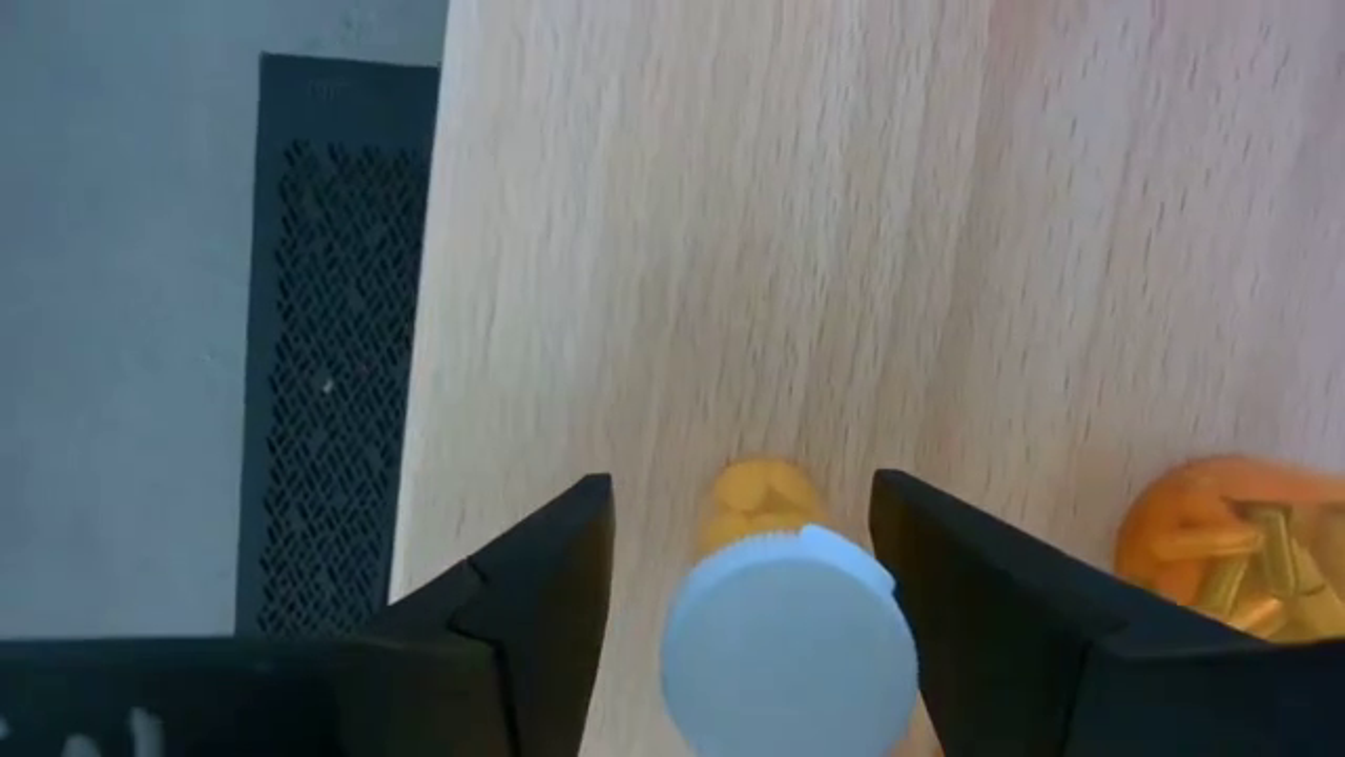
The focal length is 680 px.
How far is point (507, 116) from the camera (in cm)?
12.6
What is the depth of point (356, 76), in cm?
55.6
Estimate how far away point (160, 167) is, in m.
1.165
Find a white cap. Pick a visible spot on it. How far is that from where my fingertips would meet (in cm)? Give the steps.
Where the fingertips would meet: at (742, 504), depth ≈ 11.0 cm
White cap: at (787, 633), depth ≈ 7.3 cm
Forward = object depth − fingertip depth = 7.3 − 11.0 = -3.7 cm
Right of the fingertips ≈ 0.1 cm
Down from the fingertips ≈ 0.8 cm
Straight-line distance = √(forward² + right² + down²) = √((-3.7)² + 0.1² + 0.8²) = 3.8 cm
